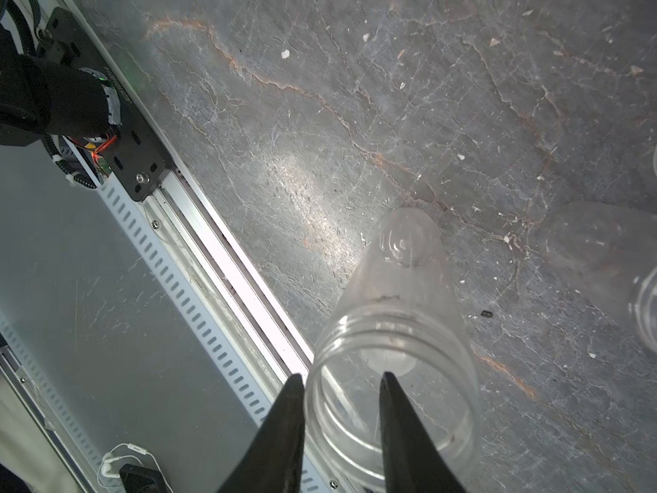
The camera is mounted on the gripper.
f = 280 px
the surface at x=507, y=111 vs the surface at x=145, y=395 closest: the surface at x=507, y=111
the surface at x=32, y=372 depth estimate: 50.4 centimetres
the surface at x=29, y=411 z-depth: 53.7 centimetres
the surface at x=359, y=94 z distance from camera: 22.9 centimetres
